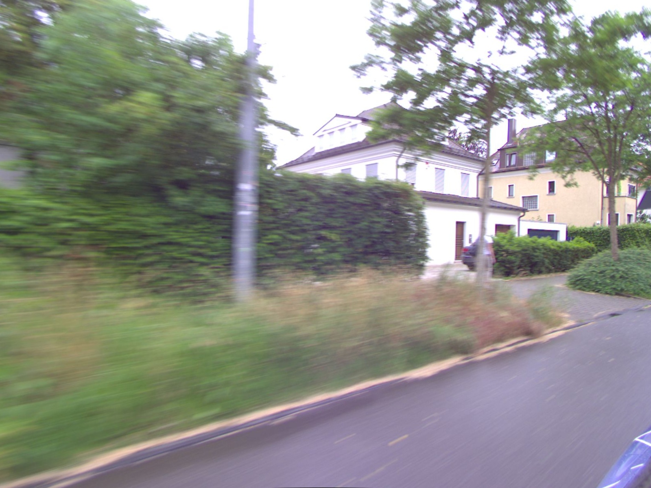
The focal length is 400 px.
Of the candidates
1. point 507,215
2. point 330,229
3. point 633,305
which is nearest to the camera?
point 330,229

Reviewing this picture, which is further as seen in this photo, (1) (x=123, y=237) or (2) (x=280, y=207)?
(2) (x=280, y=207)

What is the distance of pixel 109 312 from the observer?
6.63 meters

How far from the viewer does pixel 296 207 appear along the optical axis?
29.6 feet

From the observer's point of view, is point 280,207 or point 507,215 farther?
point 507,215

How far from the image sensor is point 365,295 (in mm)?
5758

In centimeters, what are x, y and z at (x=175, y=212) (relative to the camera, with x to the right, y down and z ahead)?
(-268, -53, 719)

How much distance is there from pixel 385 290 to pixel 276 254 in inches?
135

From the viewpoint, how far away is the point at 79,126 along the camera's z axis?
7.14 m

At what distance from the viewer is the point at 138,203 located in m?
6.95

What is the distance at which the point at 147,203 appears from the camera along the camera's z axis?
7069 mm

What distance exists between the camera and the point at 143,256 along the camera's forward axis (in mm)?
6786

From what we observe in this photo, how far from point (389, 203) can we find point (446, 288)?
3912 millimetres

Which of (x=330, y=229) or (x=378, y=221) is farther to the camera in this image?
(x=378, y=221)

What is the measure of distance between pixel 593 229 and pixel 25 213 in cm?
3595

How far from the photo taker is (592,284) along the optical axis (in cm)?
1184

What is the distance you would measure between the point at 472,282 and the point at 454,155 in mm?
17458

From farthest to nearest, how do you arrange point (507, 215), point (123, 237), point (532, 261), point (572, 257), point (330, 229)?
point (507, 215) > point (572, 257) > point (532, 261) > point (330, 229) > point (123, 237)

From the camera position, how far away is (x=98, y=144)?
7.06 metres

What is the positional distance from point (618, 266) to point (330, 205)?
8.92m

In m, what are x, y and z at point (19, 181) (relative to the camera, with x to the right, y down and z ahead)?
(-4.52, -0.90, 5.92)

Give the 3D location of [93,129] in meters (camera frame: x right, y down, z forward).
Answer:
(-4.15, -1.97, 7.18)

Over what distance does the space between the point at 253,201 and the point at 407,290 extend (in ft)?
11.5
